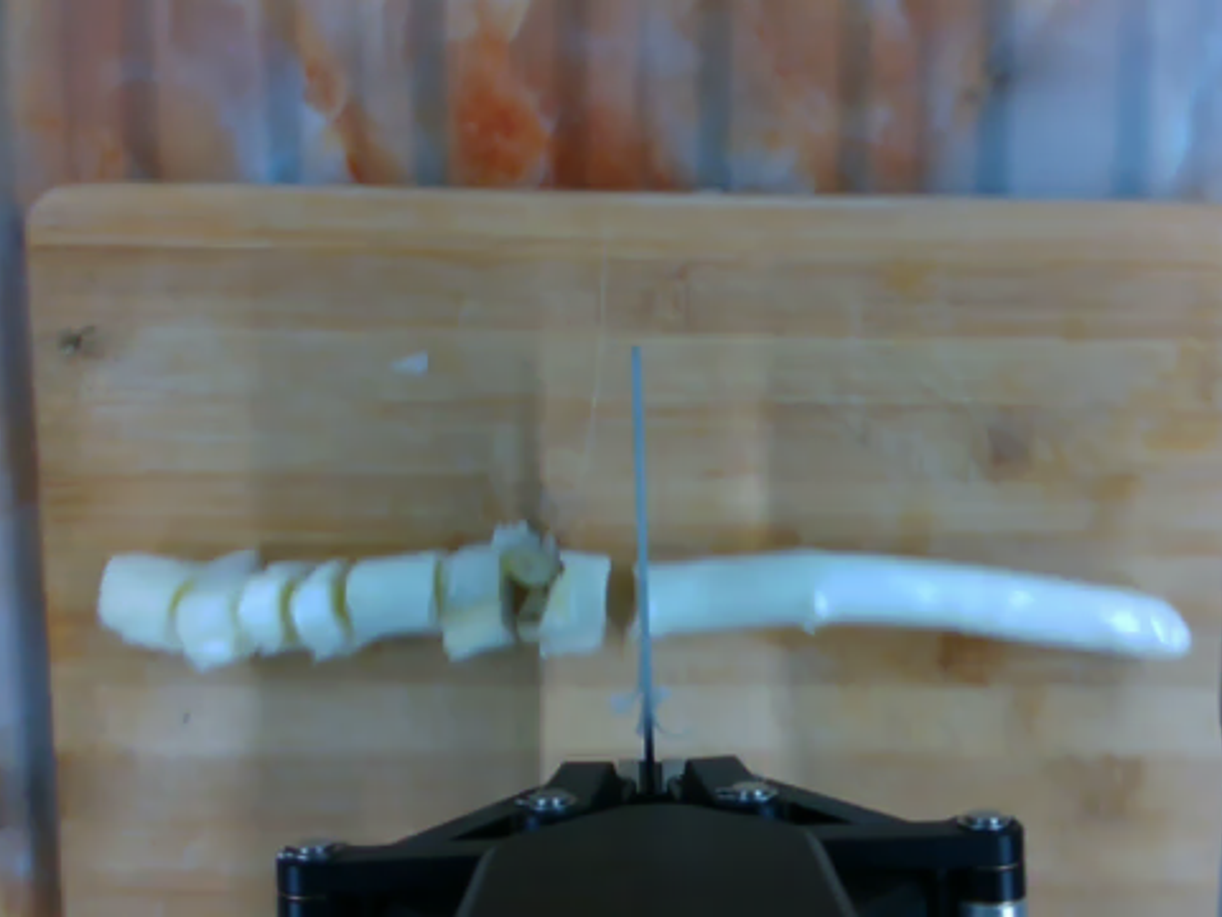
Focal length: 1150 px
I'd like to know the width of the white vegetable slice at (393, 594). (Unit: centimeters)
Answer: 2.3 centimetres
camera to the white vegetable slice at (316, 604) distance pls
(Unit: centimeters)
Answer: 30.2 centimetres
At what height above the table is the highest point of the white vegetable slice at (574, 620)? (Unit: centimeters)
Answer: 3.5 centimetres
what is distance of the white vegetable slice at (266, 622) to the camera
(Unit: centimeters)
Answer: 30.3 centimetres
